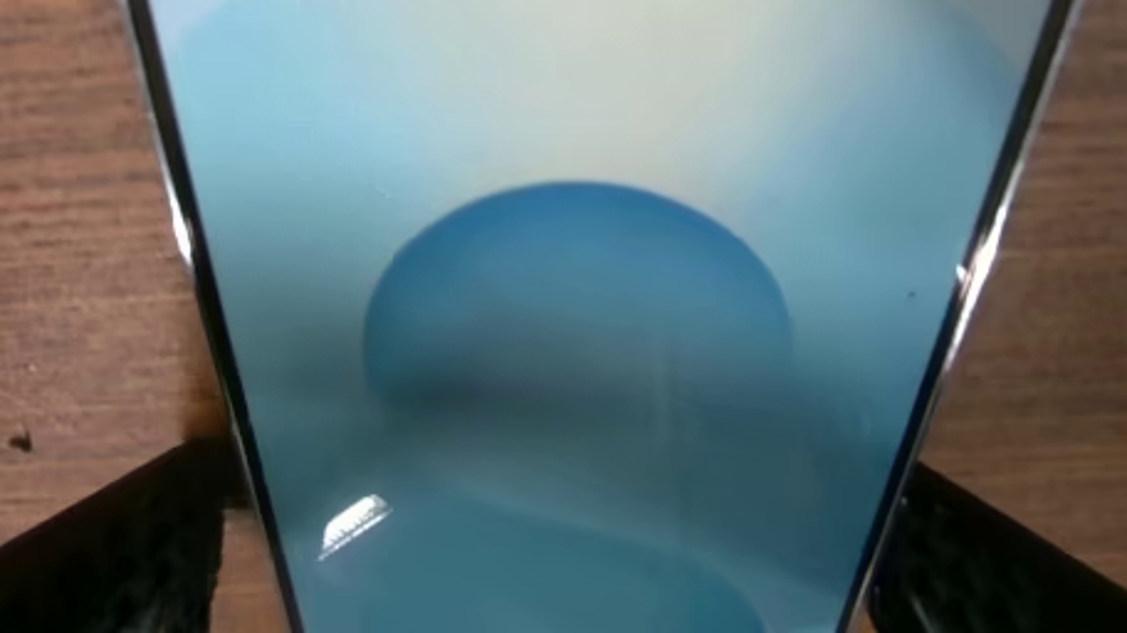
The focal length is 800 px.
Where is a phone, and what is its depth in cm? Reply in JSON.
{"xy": [596, 87], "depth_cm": 6.2}
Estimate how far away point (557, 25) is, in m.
0.060
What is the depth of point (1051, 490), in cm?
9.8
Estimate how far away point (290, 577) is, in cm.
9.4
